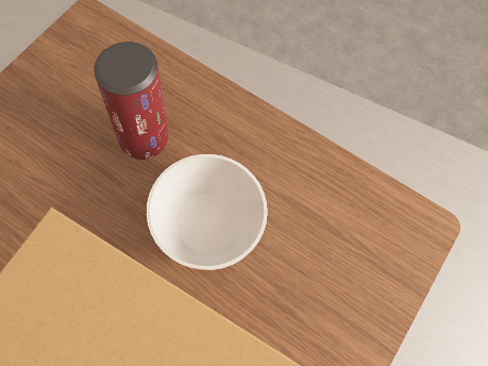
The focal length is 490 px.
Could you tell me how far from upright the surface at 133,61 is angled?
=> 90°
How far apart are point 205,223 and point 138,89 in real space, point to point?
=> 15.6 centimetres
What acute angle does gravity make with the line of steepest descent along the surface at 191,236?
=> 87°
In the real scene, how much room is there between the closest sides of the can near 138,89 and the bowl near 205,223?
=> 3.5 centimetres
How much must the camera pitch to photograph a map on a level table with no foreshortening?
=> 22°
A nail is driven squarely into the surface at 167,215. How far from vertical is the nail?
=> 49°
